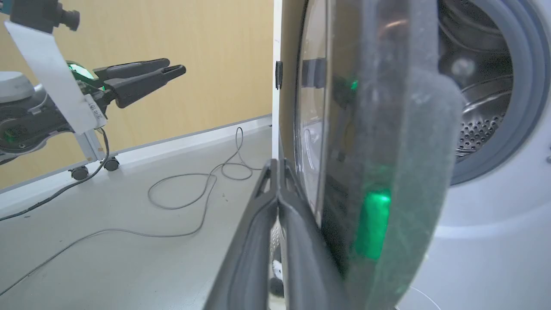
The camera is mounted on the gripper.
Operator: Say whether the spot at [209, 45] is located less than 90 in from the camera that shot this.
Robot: Yes
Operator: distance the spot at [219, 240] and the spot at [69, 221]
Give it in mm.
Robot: Roughly 539 mm
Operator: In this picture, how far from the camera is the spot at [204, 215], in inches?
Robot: Roughly 28.9 in
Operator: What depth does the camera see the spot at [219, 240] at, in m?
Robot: Roughly 0.651 m
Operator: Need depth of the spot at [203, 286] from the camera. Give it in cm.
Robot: Roughly 53.9 cm
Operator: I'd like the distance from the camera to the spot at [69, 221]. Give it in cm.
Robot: Roughly 70.0 cm
